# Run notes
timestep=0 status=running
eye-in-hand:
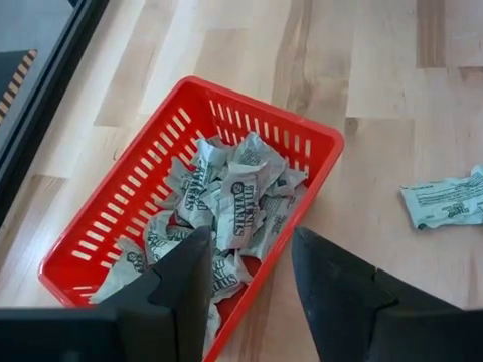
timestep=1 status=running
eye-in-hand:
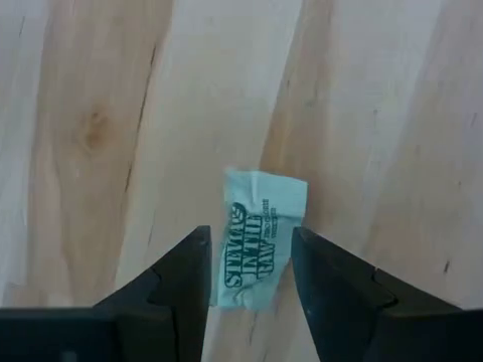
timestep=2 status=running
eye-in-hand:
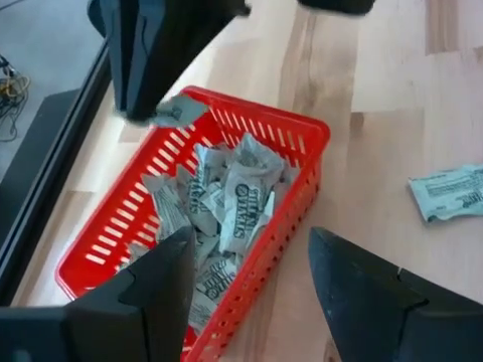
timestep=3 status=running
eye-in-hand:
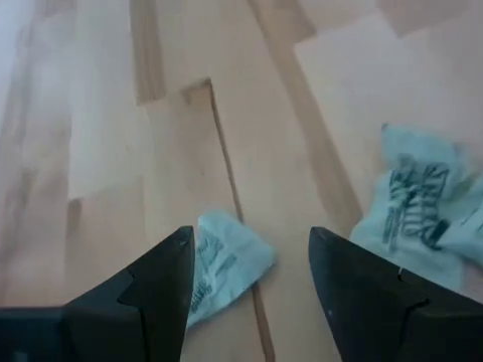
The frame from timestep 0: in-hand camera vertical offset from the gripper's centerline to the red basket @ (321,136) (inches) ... up by 0.8
